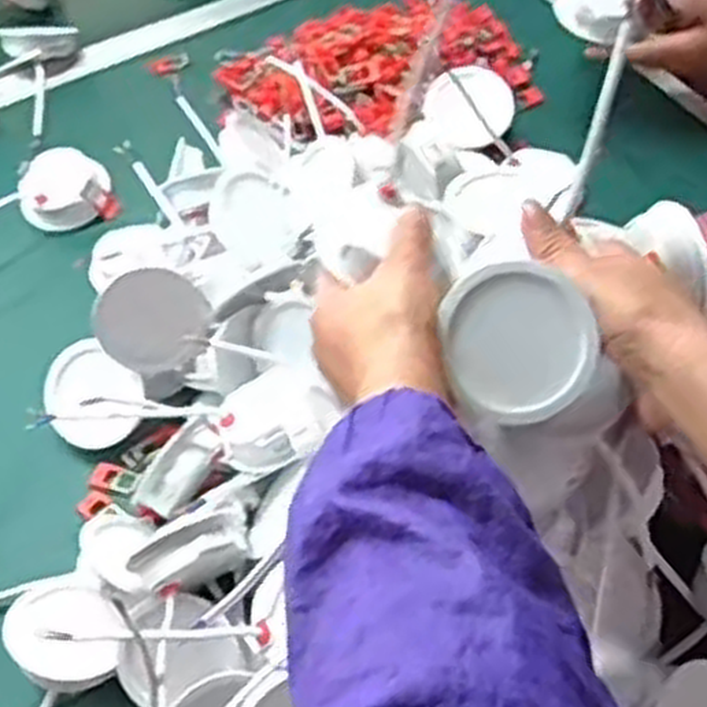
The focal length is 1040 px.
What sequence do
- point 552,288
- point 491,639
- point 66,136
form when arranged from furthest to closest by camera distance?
point 66,136 > point 552,288 > point 491,639

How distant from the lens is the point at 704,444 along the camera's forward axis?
41.0 cm

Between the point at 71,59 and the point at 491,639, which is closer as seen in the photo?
the point at 491,639

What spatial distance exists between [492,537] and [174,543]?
0.268 m

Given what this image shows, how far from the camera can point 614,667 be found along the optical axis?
484 millimetres

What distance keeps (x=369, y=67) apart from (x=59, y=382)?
1.307ft

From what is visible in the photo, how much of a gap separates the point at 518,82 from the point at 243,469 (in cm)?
50.4

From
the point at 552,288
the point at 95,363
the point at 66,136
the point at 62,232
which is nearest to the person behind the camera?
the point at 552,288

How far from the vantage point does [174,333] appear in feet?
2.298

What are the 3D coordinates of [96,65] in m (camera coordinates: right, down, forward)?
(-0.247, -0.278, 1.050)

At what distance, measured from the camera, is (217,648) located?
58.5 centimetres

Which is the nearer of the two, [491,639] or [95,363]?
[491,639]

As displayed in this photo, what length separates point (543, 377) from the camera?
0.458m

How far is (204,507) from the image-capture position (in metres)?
0.612

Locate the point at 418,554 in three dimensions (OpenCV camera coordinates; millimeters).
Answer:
(21, 64, 324)

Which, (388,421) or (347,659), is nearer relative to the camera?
(347,659)

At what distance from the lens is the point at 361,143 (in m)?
0.917

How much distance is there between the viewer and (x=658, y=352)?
1.411 ft

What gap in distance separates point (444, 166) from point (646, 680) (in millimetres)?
423

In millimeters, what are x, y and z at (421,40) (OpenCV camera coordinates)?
(63, -281, 958)

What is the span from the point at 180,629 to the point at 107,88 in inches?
25.27

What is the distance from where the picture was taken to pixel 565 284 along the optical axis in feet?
1.501

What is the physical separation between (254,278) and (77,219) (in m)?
0.269
